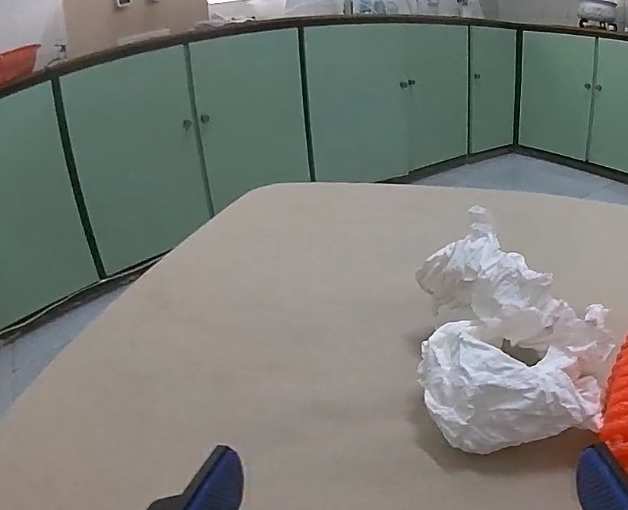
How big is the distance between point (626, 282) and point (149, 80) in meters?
1.45

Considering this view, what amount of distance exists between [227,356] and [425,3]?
8.880ft

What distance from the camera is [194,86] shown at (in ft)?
4.77

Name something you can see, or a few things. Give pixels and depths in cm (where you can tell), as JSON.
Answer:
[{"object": "beige table", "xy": [273, 335], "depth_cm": 28.3}, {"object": "crumpled white paper wad", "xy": [501, 350]}]

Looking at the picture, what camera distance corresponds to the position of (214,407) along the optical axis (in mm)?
232

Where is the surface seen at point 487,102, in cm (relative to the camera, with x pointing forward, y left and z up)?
(221.8, -85.9, 82.2)

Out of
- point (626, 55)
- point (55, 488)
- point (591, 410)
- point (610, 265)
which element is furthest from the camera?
point (626, 55)

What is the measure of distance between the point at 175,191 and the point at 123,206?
18.9cm

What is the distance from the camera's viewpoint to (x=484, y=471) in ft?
0.56

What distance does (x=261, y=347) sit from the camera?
274mm

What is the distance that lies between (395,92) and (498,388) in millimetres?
1899

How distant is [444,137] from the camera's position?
213.5 cm

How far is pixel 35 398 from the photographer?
25.7 cm

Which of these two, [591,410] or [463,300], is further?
[463,300]

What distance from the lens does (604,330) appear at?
0.18 m

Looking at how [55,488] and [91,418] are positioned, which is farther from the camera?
[91,418]

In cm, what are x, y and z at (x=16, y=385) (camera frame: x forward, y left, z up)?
(111.3, 88.6, -32.8)

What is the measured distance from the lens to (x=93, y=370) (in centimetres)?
27.6
